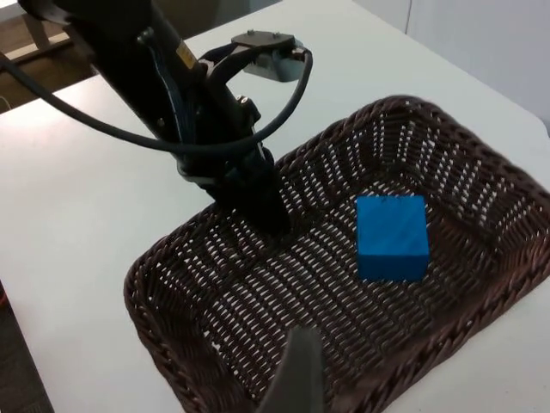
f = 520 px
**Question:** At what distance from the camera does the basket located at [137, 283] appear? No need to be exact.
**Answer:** 0.46 meters.

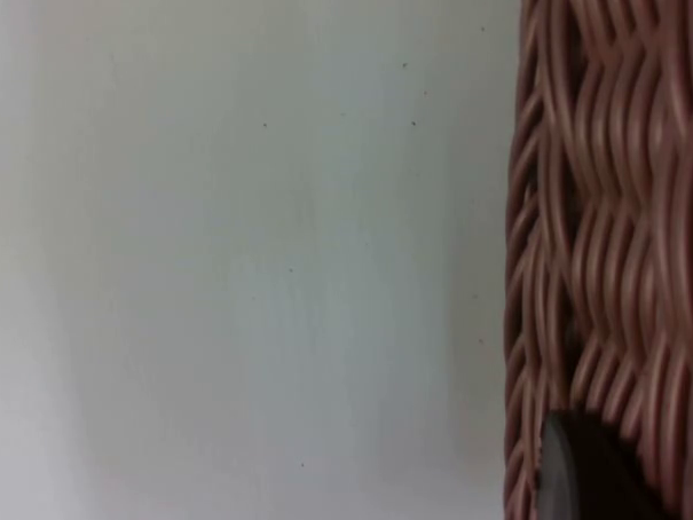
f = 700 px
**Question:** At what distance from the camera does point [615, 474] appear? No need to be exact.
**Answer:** 0.12 meters.

